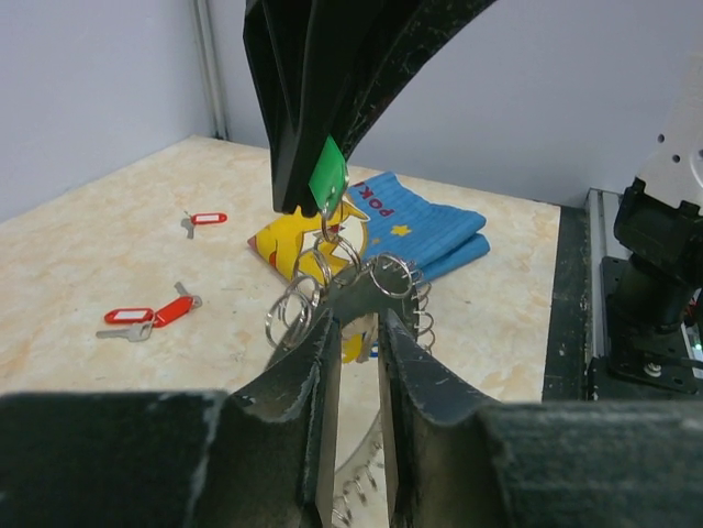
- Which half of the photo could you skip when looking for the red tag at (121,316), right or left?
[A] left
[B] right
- [B] right
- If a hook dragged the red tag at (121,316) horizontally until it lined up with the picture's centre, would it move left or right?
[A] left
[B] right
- [B] right
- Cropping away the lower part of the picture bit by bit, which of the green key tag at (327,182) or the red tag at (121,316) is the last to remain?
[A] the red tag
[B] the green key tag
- [B] the green key tag
